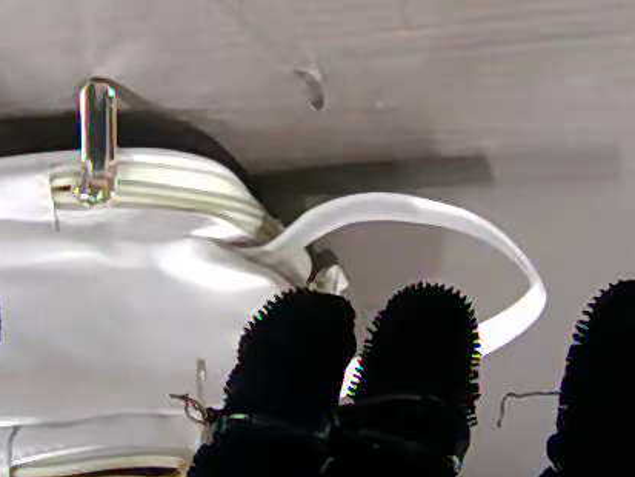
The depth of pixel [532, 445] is 55.2 centimetres.
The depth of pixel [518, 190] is 28.9 centimetres.
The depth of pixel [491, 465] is 60.9 centimetres.
